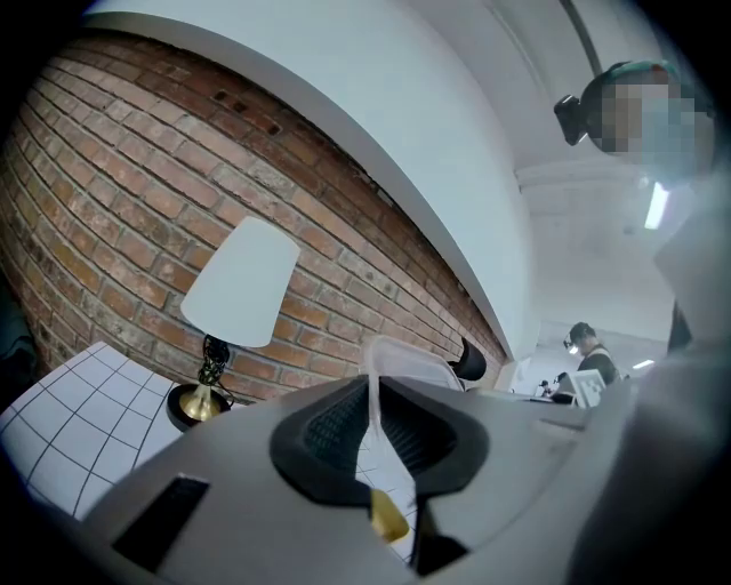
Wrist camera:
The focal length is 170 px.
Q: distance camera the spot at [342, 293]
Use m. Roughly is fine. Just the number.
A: 0.48
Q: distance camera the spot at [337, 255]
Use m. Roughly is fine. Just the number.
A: 0.45
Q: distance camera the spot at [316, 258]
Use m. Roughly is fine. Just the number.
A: 0.42
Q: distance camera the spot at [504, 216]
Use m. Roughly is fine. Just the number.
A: 0.84
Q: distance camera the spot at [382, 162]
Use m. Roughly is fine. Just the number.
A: 0.37
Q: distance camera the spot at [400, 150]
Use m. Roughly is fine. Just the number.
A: 0.35
